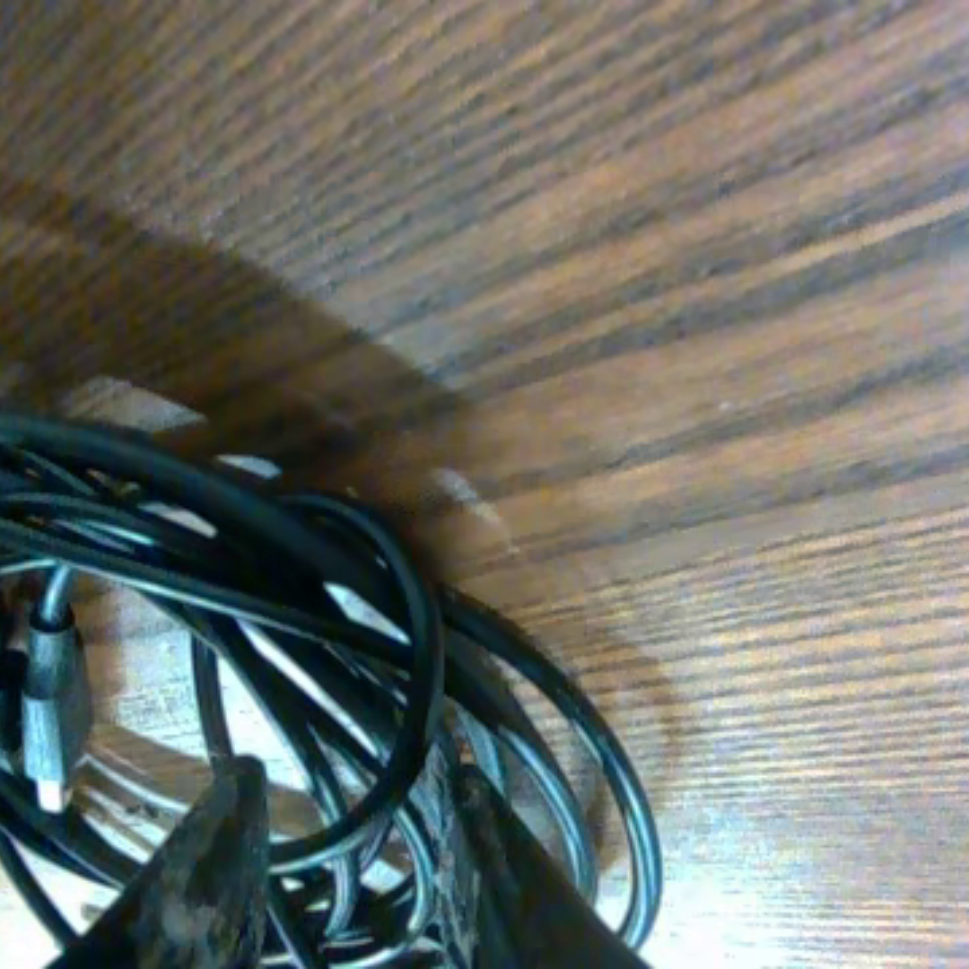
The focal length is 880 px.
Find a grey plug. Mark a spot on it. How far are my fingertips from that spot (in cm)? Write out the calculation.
Where the fingertips would meet: at (359, 803), depth ≈ 9.5 cm
Grey plug: at (55, 685), depth ≈ 14.2 cm
Forward = object depth − fingertip depth = 14.2 − 9.5 = 4.7 cm
Right of the fingertips ≈ -5.0 cm
Down from the fingertips ≈ -0.2 cm
Straight-line distance = √(forward² + right² + down²) = √(4.7² + (-5.0)² + (-0.2)²) = 6.9 cm
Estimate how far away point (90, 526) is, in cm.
10.7
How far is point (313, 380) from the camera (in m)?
0.100
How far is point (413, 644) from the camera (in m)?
0.099
